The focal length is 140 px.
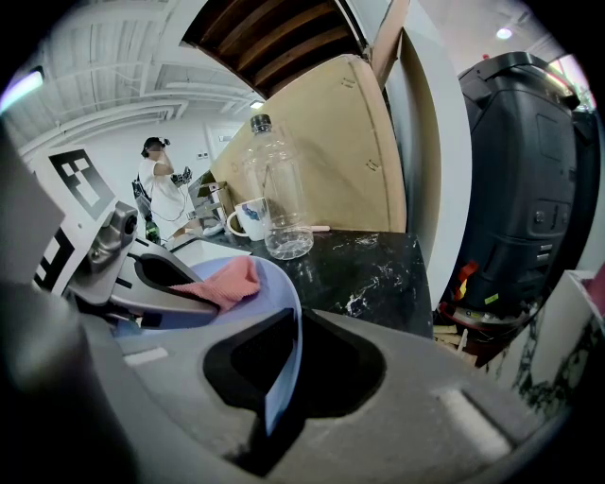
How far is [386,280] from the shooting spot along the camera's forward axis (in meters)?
0.148

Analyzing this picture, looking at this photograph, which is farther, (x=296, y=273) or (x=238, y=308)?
(x=296, y=273)

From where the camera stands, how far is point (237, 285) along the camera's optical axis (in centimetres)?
15.1

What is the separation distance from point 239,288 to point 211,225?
0.486 meters

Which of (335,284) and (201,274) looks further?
(201,274)

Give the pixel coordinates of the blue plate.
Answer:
(295, 355)

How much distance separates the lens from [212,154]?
7.239 feet

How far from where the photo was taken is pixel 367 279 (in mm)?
157

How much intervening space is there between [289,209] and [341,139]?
0.446ft

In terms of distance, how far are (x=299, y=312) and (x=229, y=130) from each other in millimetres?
3553

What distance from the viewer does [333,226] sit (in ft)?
0.975

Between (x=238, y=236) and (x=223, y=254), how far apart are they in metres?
0.086

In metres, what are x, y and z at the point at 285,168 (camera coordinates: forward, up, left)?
(0.183, 0.098, 0.020)

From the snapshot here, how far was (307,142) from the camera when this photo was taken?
21.6 centimetres

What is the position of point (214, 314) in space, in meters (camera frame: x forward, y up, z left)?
(0.128, -0.078, 0.090)

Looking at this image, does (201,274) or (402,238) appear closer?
(201,274)

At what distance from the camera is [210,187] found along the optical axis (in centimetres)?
38.9

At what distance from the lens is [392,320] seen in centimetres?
10.4
